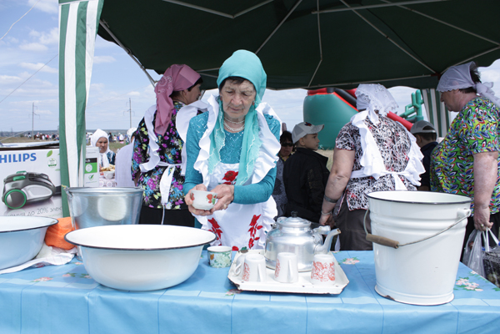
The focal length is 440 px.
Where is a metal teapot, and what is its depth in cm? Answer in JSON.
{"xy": [297, 241], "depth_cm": 134.6}
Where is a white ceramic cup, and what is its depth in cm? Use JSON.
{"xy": [286, 268], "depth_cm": 121.6}
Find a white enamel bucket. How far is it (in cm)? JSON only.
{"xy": [417, 244], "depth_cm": 111.2}
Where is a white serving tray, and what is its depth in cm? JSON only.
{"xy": [288, 286], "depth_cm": 119.2}
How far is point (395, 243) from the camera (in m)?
1.118
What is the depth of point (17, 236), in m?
1.344
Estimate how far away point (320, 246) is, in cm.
136.2
